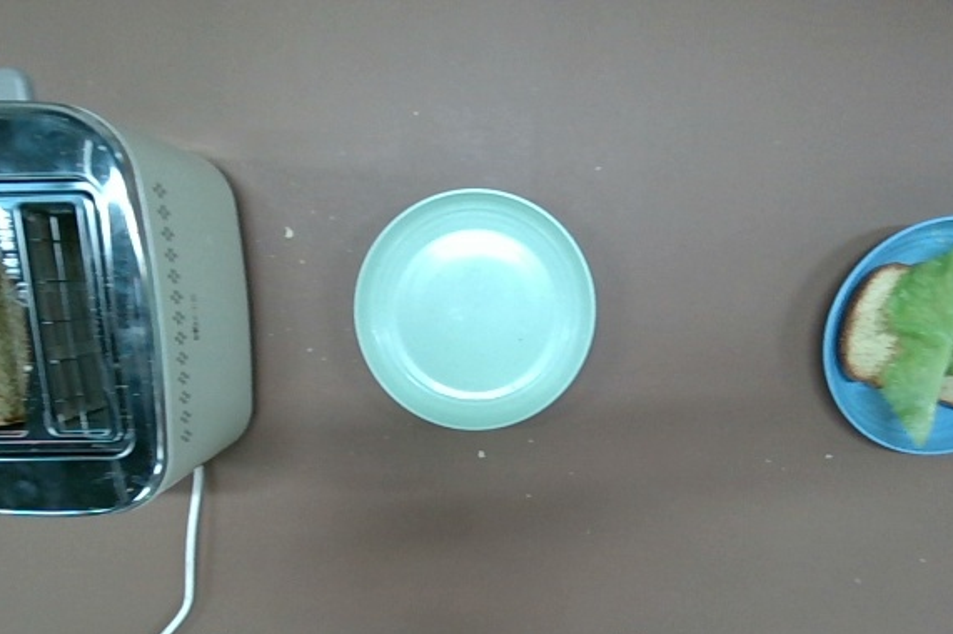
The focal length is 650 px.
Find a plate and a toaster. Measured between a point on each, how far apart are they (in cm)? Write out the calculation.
Plate: pixel (473, 304), depth ≈ 55.0 cm
Toaster: pixel (110, 226), depth ≈ 37.0 cm
Offset across the image ≈ 21.1 cm
Depth offset = 55.0 − 37.0 = 18.0 cm
Straight-line distance = √(offset across the image² + depth offset²) = √(21.1² + 18.0²) = 27.7 cm
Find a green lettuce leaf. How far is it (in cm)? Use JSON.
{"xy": [940, 307], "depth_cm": 50.7}
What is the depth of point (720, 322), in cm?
55.7
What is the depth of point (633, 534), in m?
0.599
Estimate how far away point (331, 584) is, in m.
0.615
